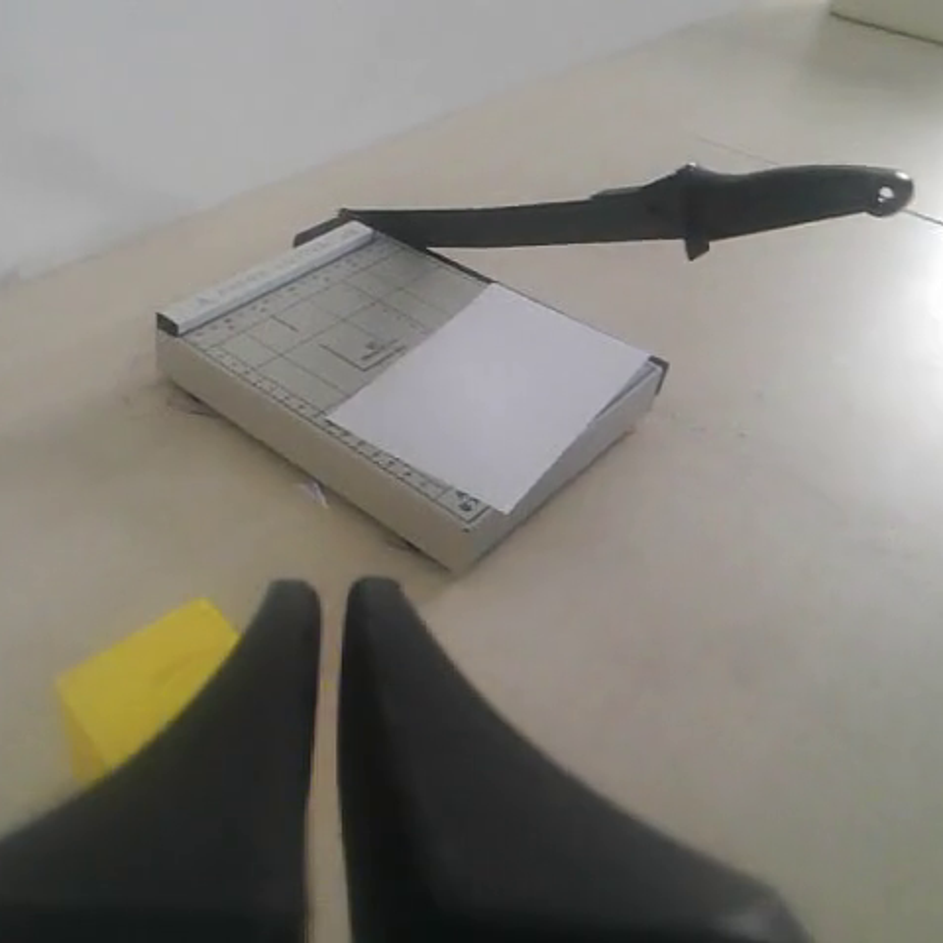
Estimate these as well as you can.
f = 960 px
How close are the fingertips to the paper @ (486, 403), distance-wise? about 38.1 centimeters
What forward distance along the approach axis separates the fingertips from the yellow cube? about 17.8 centimeters
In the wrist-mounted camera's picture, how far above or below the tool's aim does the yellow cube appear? down 13.2 centimeters
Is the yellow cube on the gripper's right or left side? left
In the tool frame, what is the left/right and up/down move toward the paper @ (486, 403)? right 7.1 centimeters / down 8.9 centimeters
